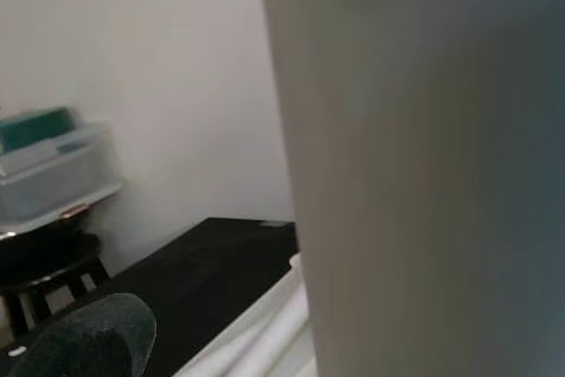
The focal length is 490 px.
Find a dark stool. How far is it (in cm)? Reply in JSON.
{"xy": [60, 268], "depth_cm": 86.8}
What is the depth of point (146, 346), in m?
0.091
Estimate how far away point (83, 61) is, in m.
0.837
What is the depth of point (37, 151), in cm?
82.8
